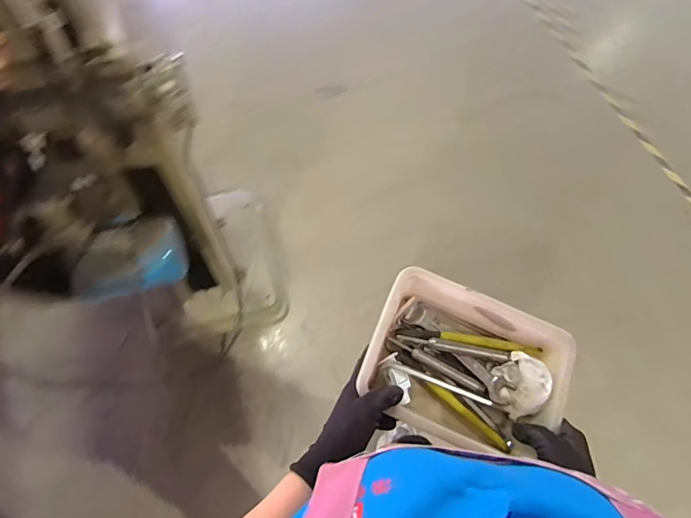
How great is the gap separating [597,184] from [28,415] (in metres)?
2.65

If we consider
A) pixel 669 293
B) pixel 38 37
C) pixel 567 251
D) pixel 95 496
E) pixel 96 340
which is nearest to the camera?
pixel 38 37

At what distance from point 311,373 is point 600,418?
141.7 cm

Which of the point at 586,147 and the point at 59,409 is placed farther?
the point at 586,147

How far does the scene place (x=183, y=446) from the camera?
1336 millimetres

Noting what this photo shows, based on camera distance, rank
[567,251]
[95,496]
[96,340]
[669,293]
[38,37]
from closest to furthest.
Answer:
[38,37]
[95,496]
[96,340]
[669,293]
[567,251]

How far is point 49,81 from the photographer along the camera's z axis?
597 millimetres

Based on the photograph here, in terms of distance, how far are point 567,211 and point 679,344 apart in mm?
801

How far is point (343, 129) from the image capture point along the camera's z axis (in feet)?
7.69

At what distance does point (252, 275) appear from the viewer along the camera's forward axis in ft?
5.17

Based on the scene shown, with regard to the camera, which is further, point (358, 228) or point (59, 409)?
point (358, 228)

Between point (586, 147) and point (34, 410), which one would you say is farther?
point (586, 147)

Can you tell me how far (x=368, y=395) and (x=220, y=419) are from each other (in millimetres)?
1083

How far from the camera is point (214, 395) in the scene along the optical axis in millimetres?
1422

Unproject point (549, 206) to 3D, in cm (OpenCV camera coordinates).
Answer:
(110.9, -28.6, 232.1)

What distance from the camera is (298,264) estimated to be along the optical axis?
245.7 cm

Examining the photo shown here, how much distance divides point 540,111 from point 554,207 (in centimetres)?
55.7

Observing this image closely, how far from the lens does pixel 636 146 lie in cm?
228.9

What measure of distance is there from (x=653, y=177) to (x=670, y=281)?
0.57 m

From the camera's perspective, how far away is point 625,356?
2.03 meters

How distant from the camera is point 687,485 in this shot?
5.795ft

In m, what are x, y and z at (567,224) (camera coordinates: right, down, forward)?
(1.182, -0.184, 2.273)

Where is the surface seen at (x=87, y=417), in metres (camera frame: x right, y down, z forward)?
(-0.809, 0.498, 1.342)
